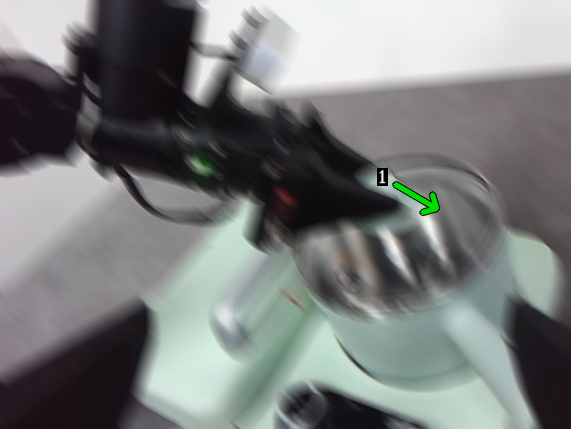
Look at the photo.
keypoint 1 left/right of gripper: right
